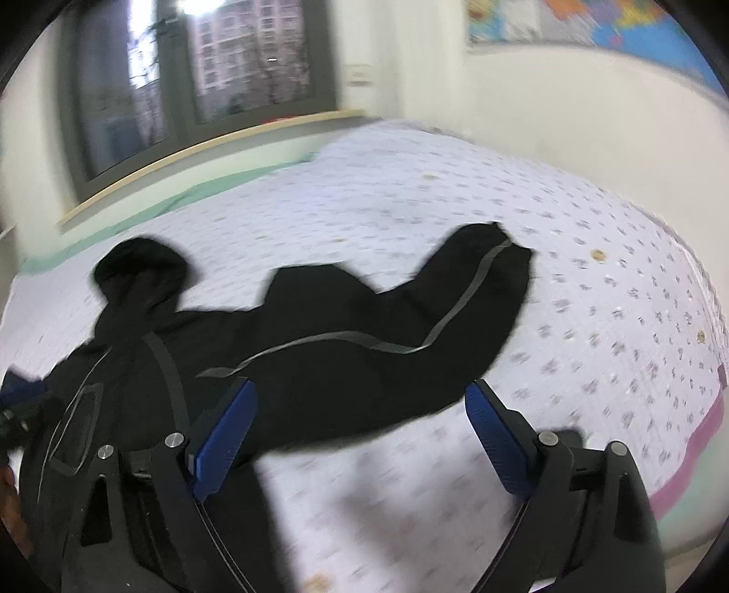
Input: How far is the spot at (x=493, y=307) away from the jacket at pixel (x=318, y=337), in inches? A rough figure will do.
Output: About 9 in
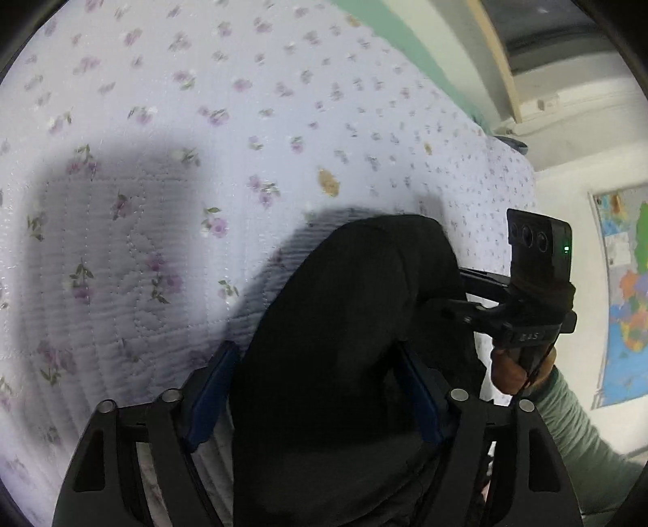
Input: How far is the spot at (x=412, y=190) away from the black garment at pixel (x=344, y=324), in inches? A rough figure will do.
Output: About 7 in
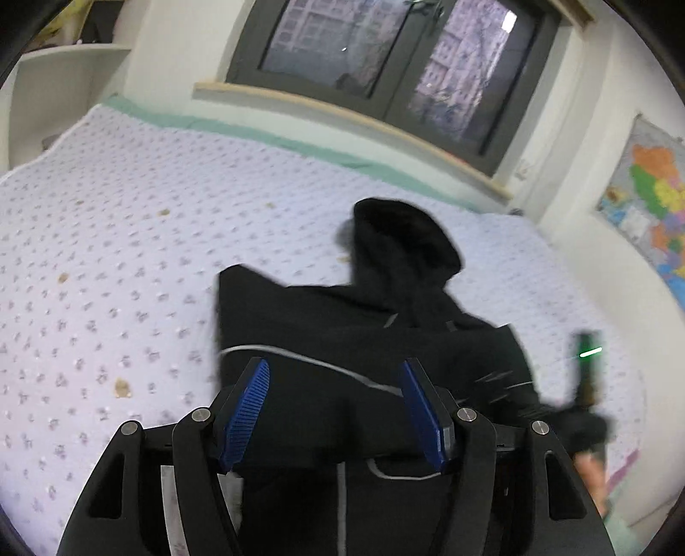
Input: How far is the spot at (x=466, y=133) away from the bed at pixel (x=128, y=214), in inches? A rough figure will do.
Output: About 47 in
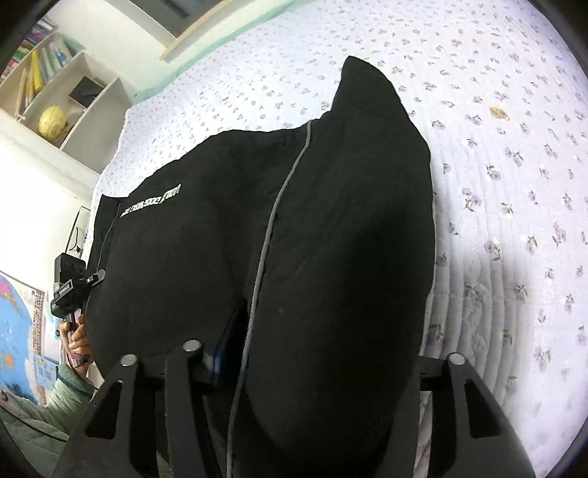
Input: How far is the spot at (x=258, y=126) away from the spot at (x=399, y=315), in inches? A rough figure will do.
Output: About 13 in
